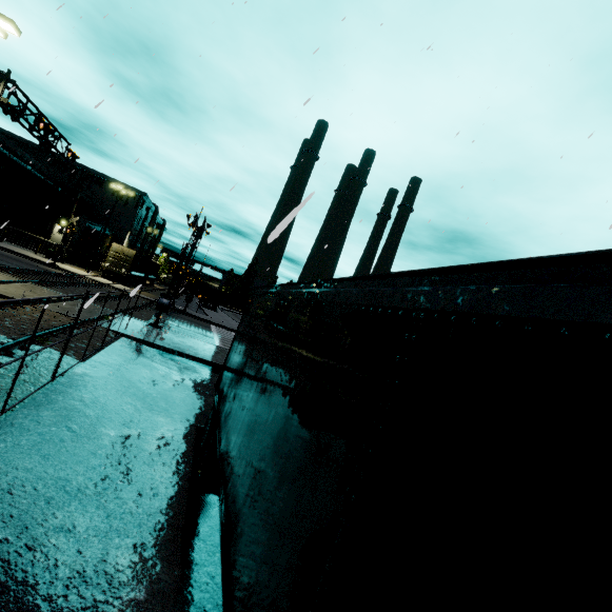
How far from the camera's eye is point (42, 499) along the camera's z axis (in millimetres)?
4260

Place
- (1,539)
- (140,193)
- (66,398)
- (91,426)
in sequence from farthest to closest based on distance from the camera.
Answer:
1. (140,193)
2. (66,398)
3. (91,426)
4. (1,539)

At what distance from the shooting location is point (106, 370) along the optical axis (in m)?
9.48

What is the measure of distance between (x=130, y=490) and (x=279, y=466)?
416 cm

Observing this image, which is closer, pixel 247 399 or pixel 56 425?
pixel 247 399

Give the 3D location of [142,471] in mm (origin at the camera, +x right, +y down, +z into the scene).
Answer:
(-2982, 3014, 5996)

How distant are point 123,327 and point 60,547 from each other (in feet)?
42.9

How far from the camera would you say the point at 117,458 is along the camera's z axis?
19.9 ft

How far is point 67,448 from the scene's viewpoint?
5441 mm

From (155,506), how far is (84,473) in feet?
4.02

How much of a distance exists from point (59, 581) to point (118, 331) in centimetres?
1216

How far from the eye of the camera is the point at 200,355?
623 inches

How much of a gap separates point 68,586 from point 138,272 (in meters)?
46.4

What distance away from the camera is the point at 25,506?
13.2 feet

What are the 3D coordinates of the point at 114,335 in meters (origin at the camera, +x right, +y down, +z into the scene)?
(-7.91, 1.22, 13.69)

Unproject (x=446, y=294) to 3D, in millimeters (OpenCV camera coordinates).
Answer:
(644, -52, 1572)

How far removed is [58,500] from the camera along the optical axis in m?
4.41

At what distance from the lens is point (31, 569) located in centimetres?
343

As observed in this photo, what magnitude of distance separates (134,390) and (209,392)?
323 cm

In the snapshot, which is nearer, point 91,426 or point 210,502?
point 210,502

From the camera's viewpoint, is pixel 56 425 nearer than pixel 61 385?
Yes

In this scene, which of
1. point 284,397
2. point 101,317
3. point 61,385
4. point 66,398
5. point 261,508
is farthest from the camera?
point 101,317

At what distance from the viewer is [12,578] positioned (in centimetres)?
323
